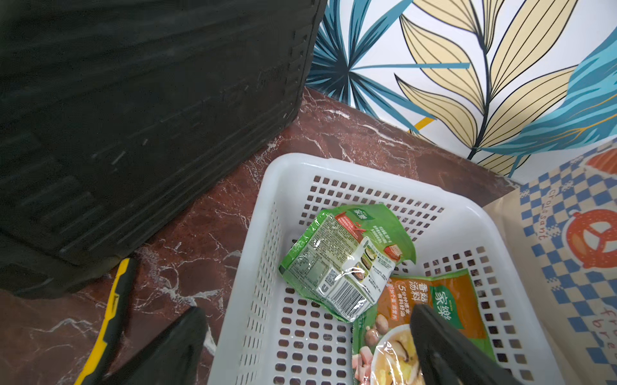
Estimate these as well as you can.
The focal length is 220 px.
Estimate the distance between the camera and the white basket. 22.3 cm
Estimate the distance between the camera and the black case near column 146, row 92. 14.2 cm
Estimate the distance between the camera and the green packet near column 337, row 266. 24.6 cm
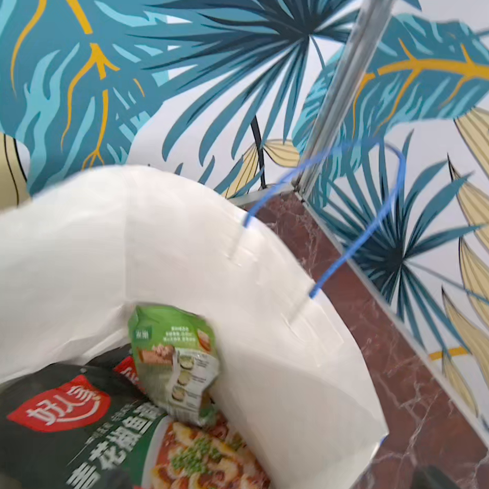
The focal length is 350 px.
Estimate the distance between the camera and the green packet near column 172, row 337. 38.5 cm
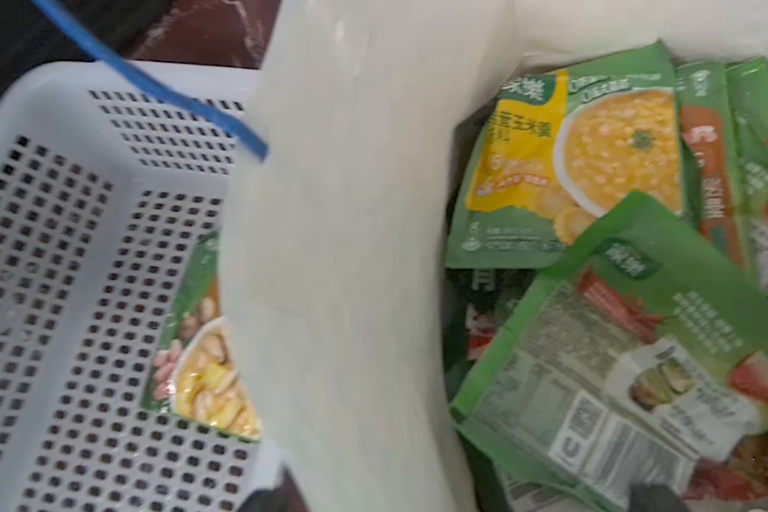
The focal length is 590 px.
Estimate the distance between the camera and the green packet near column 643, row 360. 27.2 cm
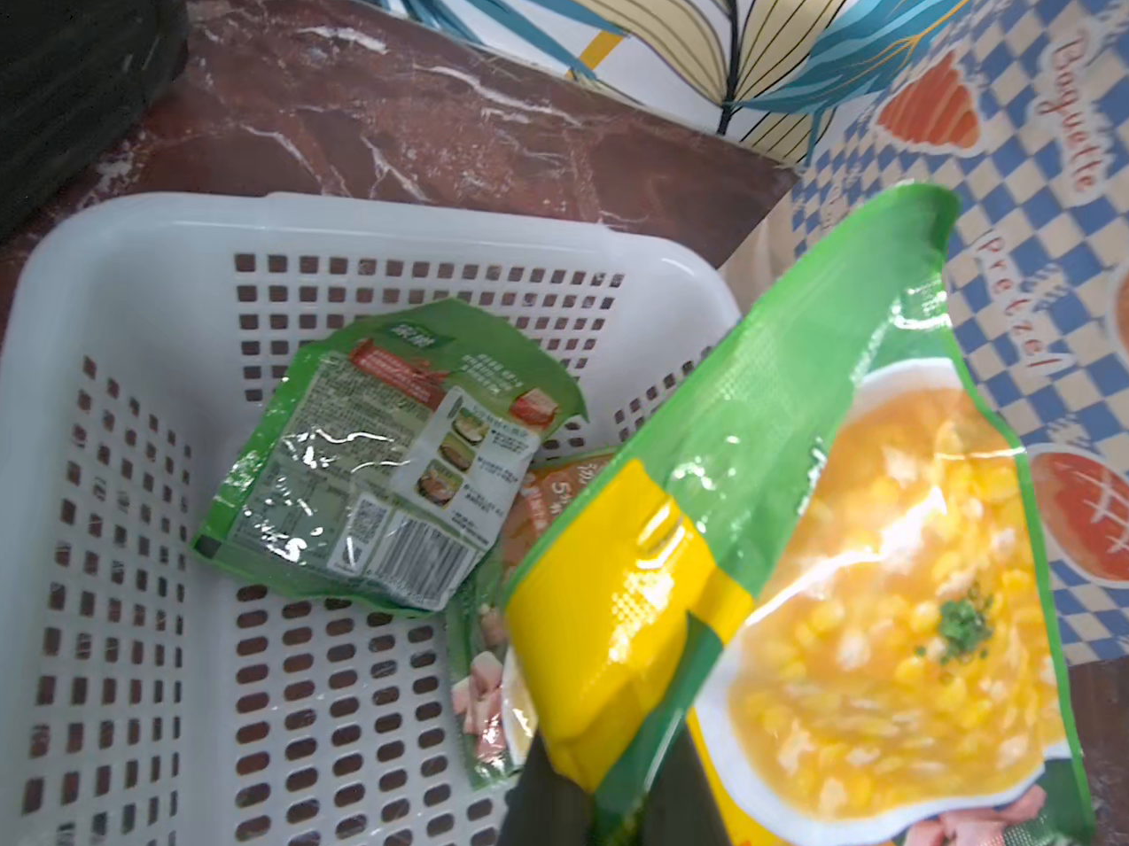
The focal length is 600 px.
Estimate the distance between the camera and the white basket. 20.4 cm
